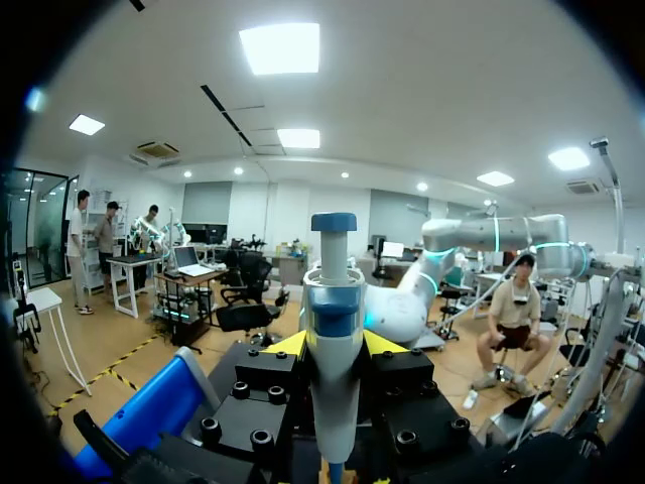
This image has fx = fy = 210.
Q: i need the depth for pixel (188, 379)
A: Pixel (188, 379) sits about 187 millimeters away.
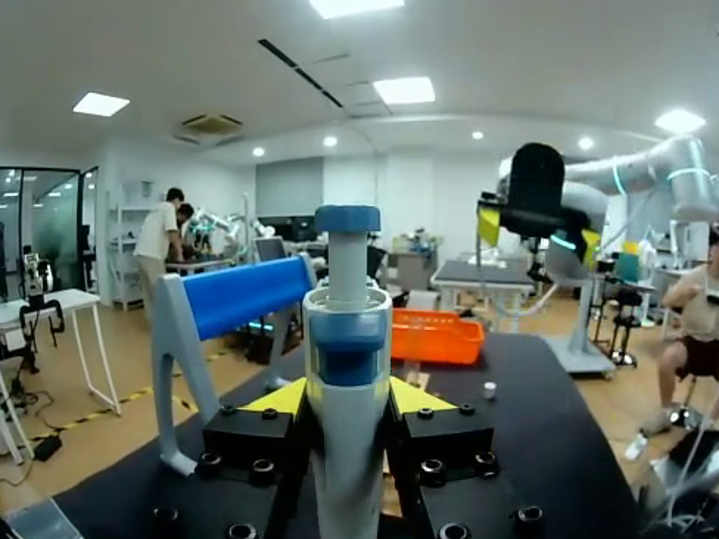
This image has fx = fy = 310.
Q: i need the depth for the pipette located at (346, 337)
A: The pipette located at (346, 337) sits about 97 millimeters away.
